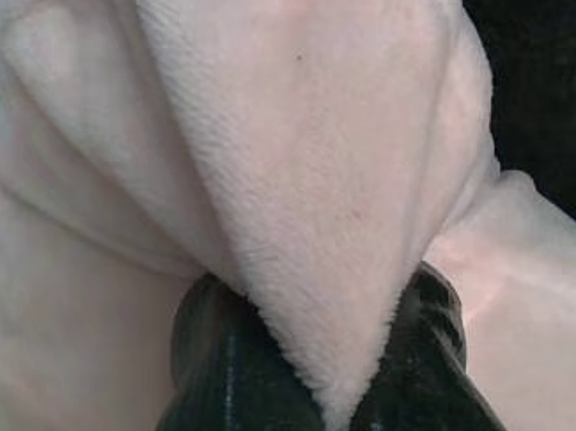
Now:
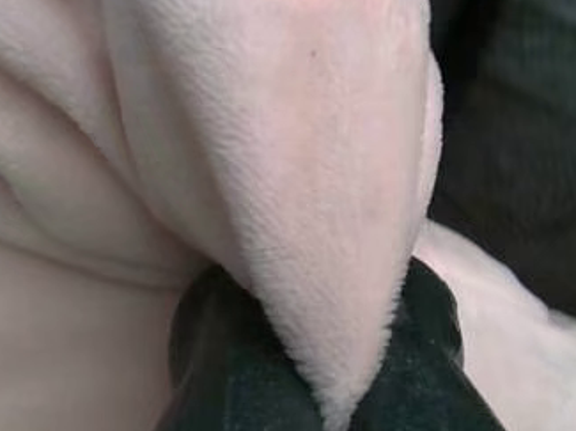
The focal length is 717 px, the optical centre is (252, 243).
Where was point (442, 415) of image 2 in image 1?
on the gripper
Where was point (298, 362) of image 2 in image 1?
moved
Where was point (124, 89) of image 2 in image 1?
moved
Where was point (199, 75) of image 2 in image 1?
moved
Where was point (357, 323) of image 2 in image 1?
moved
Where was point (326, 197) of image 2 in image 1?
moved
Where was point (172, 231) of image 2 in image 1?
moved
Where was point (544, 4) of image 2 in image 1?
out of view
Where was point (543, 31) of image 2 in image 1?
out of view
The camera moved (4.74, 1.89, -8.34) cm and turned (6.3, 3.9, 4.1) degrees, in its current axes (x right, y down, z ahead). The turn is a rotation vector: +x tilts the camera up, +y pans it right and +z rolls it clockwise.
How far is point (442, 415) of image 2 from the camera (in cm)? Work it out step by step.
Match in image 1: it moves with the camera, so can't triangulate
Depth ≈ 6.0 cm
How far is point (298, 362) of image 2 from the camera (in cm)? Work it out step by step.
Match in image 1: it moved, so can't triangulate
Depth ≈ 6.3 cm
